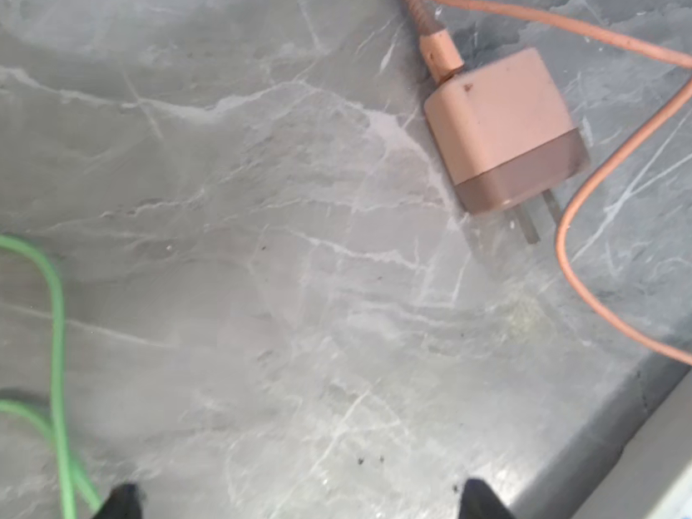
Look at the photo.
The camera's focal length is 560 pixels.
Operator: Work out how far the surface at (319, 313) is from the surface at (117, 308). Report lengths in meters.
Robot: 0.070 m
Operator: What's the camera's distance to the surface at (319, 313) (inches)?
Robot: 8.0 in
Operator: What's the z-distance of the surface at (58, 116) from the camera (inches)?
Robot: 7.3 in
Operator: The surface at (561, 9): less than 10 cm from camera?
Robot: No
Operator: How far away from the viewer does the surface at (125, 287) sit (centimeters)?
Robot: 18.9 cm
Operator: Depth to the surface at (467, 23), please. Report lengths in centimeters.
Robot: 21.9 cm
